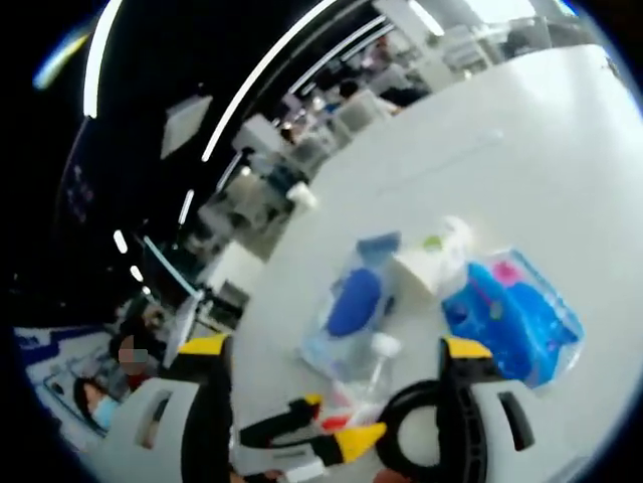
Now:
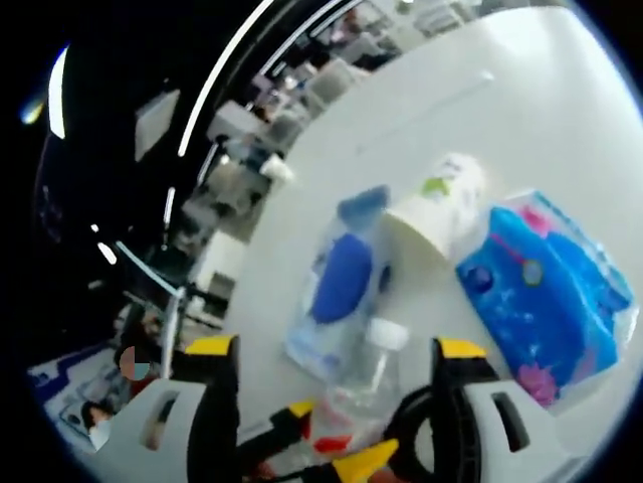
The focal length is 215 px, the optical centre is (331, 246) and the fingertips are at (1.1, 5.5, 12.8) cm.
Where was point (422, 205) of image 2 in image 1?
[421, 256]
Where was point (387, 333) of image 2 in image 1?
[386, 344]
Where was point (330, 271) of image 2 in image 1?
[345, 295]
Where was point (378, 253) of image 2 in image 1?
[385, 285]
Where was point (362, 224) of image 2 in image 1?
[375, 261]
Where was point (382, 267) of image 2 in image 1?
[387, 296]
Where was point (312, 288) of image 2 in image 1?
[329, 307]
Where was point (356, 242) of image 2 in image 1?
[369, 275]
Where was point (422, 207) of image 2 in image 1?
[421, 257]
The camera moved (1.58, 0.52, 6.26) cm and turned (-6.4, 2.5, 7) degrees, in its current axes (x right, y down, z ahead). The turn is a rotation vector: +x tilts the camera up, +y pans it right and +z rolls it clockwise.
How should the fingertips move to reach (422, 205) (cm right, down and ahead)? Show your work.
In image 1: (421, 256)
Lens distortion: too large to triangulate
Depth by eye ≈ 13.4 cm
Right of the camera ≈ 6.1 cm
Down from the camera ≈ -2.7 cm
From the fingertips = (right, down, depth) - fingertips = (6.1, -2.7, 13.4) - (1.1, 5.5, 12.8) = (5.0, -8.2, 0.6) cm
If I closed now, would that point be between the fingertips? no
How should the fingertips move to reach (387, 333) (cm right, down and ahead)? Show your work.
In image 1: (386, 344)
Lens distortion: too large to triangulate
Depth by eye ≈ 13.5 cm
Right of the camera ≈ 3.8 cm
Down from the camera ≈ 5.9 cm
From the fingertips = (right, down, depth) - fingertips = (3.8, 5.9, 13.5) - (1.1, 5.5, 12.8) = (2.7, 0.4, 0.7) cm
If I closed now, would that point be between the fingertips? maybe
